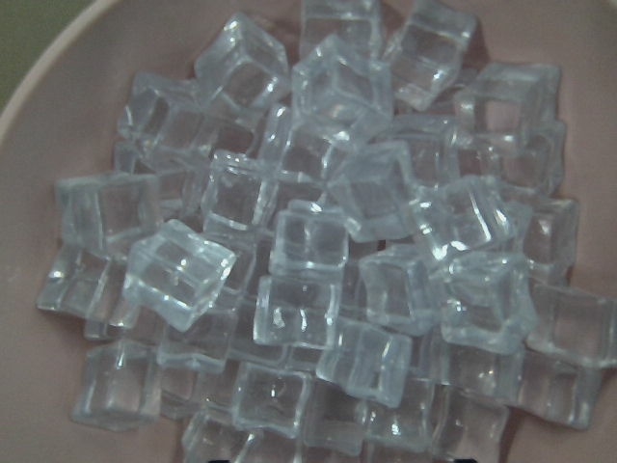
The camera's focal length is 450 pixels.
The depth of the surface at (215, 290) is 140 mm.
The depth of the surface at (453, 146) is 143 mm.
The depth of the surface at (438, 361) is 149 mm.
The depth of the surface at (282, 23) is 137 mm.
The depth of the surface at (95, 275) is 136 mm.
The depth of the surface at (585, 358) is 146 mm.
